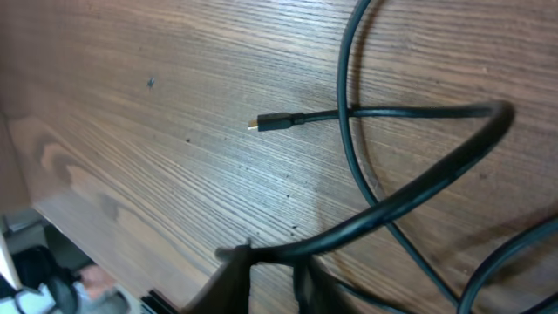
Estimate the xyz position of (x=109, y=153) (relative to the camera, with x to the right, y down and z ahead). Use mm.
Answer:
(-205, -3, 346)

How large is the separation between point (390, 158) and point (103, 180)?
0.368 metres

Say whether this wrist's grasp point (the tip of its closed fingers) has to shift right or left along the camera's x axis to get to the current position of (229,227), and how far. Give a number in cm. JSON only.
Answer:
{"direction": "left", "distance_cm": 4.4}

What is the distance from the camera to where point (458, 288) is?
17.0 cm

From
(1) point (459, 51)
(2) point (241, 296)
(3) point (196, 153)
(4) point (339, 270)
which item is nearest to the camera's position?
(2) point (241, 296)

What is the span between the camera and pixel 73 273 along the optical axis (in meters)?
2.025

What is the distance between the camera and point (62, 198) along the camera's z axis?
48.4 cm

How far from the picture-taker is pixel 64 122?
38.6 centimetres

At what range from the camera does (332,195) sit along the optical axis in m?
0.197

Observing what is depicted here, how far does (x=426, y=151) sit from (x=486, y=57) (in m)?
0.053

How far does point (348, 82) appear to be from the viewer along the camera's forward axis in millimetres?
168

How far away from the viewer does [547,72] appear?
122 millimetres

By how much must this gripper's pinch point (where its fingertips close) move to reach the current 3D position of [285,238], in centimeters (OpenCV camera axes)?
(0.8, 3.3, 13.8)

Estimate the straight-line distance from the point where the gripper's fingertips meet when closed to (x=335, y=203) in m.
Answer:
0.111

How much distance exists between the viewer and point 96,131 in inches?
13.69

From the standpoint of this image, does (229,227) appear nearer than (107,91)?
Yes

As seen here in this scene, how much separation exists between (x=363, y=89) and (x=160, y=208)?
261 millimetres

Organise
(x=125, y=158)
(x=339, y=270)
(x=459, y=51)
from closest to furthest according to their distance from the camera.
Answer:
(x=459, y=51)
(x=339, y=270)
(x=125, y=158)

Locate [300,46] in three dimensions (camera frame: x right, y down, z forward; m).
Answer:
(0.015, -0.069, 0.177)

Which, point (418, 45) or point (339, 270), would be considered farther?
point (339, 270)

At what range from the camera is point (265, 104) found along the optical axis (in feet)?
0.666

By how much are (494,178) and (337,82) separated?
96 mm

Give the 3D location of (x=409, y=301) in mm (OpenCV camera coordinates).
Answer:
(90, 99, 190)

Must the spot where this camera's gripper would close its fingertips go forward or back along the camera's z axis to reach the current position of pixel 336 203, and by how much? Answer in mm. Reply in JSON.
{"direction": "forward", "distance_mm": 102}

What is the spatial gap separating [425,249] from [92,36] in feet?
1.168

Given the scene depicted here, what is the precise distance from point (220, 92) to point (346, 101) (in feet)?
0.340

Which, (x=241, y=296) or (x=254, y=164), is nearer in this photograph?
(x=241, y=296)
